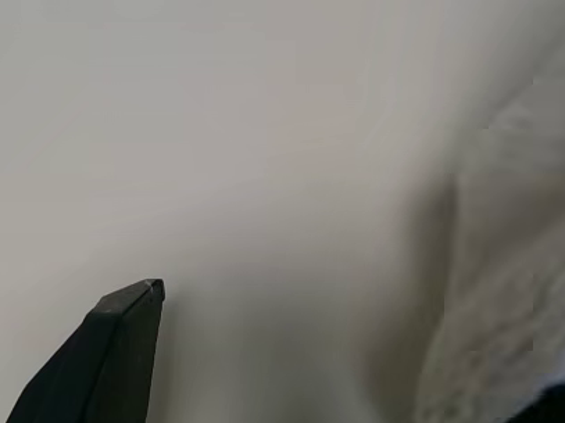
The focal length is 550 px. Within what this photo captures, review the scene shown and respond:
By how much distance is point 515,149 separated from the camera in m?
0.142

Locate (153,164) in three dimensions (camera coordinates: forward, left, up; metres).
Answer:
(0.170, 0.040, 0.015)

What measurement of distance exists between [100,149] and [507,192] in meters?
0.121

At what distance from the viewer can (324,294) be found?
0.486 feet

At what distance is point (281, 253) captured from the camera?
6.05 inches

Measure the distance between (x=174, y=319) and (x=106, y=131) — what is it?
68mm

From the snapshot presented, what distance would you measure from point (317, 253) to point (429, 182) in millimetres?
39

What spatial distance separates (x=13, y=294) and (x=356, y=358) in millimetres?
101

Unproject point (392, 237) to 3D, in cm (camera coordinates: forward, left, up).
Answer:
(15.3, -3.1, -0.8)

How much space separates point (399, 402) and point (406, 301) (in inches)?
1.04

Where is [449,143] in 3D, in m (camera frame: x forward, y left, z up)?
(0.163, -0.049, 0.020)

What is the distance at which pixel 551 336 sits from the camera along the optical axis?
9.2 cm

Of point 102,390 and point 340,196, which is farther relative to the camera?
point 340,196

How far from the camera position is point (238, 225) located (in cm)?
15.8

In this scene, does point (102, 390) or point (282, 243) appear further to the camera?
point (282, 243)

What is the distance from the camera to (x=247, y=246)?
6.12 inches

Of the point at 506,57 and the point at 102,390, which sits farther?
the point at 506,57

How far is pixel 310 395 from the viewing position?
139 mm

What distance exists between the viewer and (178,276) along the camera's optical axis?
15.4 cm

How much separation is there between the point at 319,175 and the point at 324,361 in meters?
0.054

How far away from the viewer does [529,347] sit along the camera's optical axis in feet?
0.307
